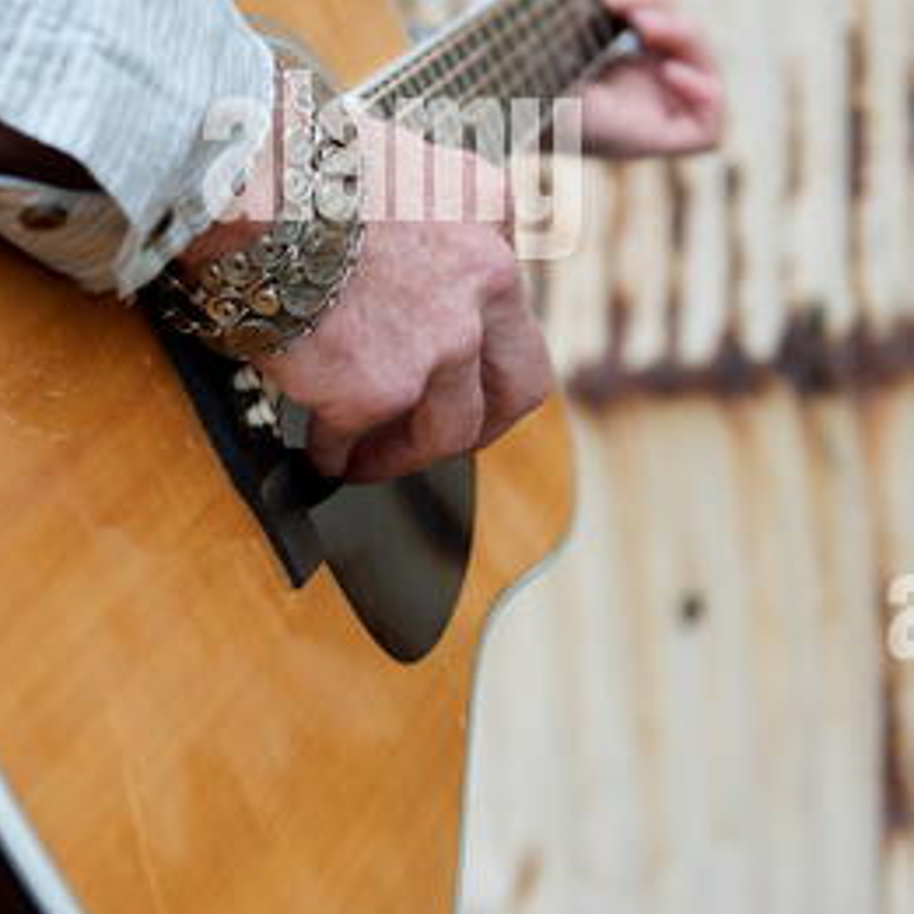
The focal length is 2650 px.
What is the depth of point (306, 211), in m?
0.671
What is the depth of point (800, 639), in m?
1.172
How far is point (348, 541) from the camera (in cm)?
74.1
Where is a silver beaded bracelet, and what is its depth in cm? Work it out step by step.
Location: (295, 239)
Edge pixels: (229, 355), (344, 103)
Apparent size = √((344 − 229)² + (355 − 103)²) = 277 px
Actual size ≈ 7.1 cm
Depth = focal length × actual size ÷ apparent size = 2650 × 7.1 ÷ 277 = 67.9 cm
